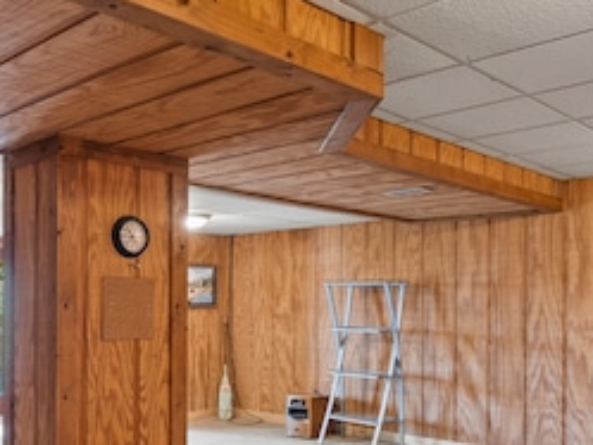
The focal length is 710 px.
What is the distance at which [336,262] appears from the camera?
7.46 m

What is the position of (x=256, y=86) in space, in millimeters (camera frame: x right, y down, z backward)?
(-146, -444, -2458)

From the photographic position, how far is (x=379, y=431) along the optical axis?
6349mm

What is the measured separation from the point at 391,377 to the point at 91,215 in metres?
3.97

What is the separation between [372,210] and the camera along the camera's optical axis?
597 centimetres

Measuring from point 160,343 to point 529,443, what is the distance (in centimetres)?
361

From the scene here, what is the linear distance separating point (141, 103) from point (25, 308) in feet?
3.88

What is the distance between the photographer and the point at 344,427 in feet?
22.9

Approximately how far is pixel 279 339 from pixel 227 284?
100 centimetres

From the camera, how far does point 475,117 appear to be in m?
3.86

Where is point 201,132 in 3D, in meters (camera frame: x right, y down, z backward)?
(-0.41, -0.37, -3.06)

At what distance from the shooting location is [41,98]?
252 centimetres

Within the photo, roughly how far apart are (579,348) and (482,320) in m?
0.84

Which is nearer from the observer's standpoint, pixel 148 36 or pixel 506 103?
pixel 148 36

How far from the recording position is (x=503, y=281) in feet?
19.9

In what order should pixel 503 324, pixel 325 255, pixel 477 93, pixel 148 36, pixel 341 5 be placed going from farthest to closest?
1. pixel 325 255
2. pixel 503 324
3. pixel 477 93
4. pixel 341 5
5. pixel 148 36

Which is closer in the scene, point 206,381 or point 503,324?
point 503,324

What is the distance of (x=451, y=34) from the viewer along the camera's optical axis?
8.93 ft

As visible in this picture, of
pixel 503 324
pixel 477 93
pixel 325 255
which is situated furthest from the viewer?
pixel 325 255

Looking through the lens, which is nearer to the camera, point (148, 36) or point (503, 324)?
point (148, 36)

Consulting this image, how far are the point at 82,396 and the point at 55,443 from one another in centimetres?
24

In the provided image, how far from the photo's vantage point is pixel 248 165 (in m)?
3.99

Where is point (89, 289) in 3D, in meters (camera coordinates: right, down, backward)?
(-0.94, 0.30, -3.13)
